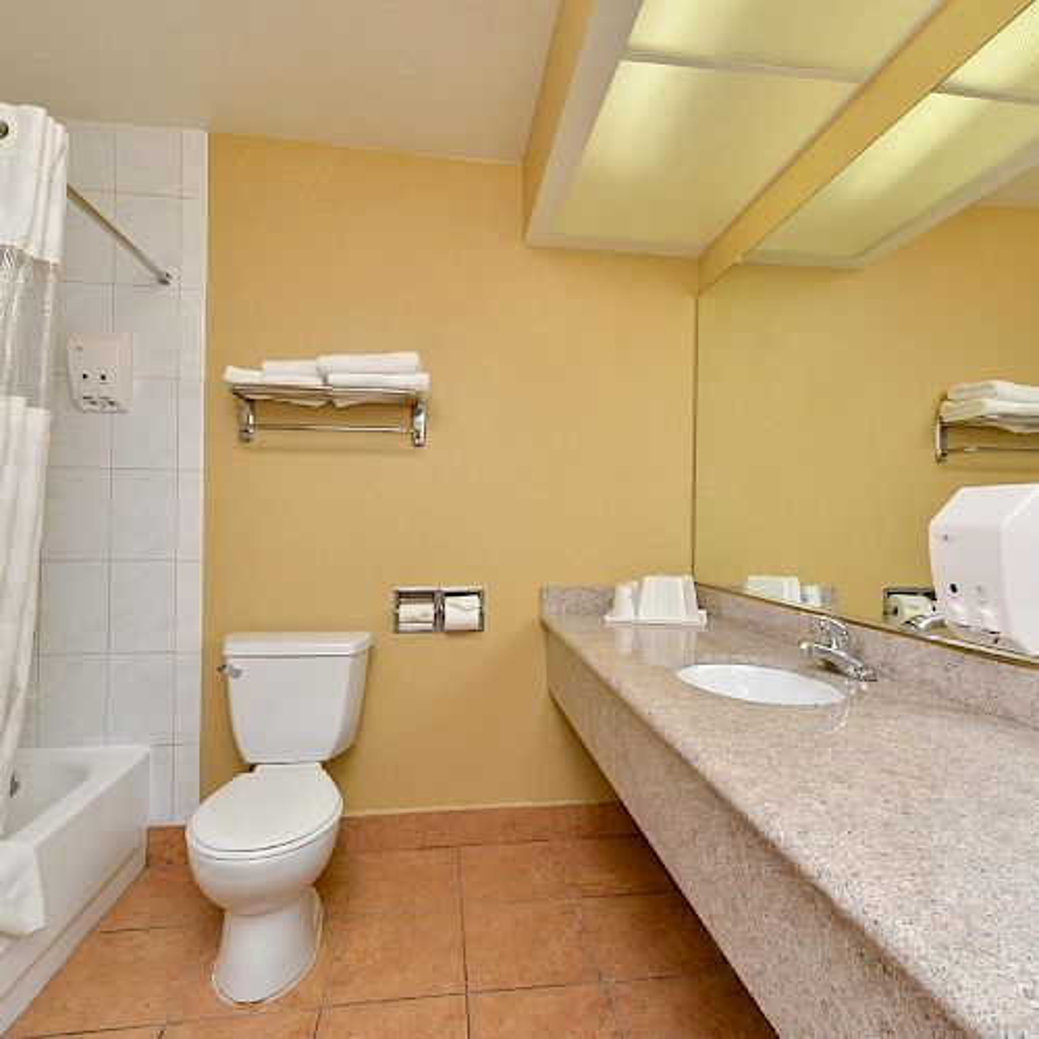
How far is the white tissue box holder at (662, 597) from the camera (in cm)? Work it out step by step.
Edges: (605, 614), (707, 618)
Real size ≈ 31.8 cm
Apparent size = √((707 - 605)² + (618 - 614)²) = 102 px
Focal length ≈ 610 px
Depth = focal length · real size / apparent size = 610 · 31.8 / 102 = 190.2 cm
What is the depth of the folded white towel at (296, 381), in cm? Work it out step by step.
Edges: (262, 379), (323, 383)
Real size ≈ 18.1 cm
Apparent size = √((323 - 262)² + (383 - 379)²) = 61 px
Depth = focal length · real size / apparent size = 610 · 18.1 / 61 = 181.0 cm
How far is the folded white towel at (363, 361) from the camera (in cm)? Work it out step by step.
Edges: (316, 365), (421, 362)
Real size ≈ 31.2 cm
Apparent size = √((421 - 316)² + (365 - 362)²) = 105 px
Depth = focal length · real size / apparent size = 610 · 31.2 / 105 = 181.3 cm
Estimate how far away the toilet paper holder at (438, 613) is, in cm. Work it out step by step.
Edges: (392, 610), (484, 610)
Real size ≈ 30.4 cm
Apparent size = 484 - 392 = 92 px
Depth = focal length · real size / apparent size = 610 · 30.4 / 92 = 201.6 cm
